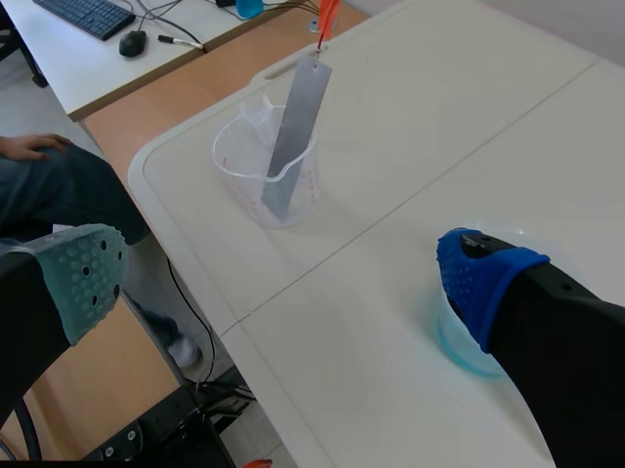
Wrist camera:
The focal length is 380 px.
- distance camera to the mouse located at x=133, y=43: 92 cm.
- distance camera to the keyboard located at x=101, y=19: 101 cm.
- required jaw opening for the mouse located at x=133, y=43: 6 cm.
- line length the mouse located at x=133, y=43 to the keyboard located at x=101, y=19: 19 cm.
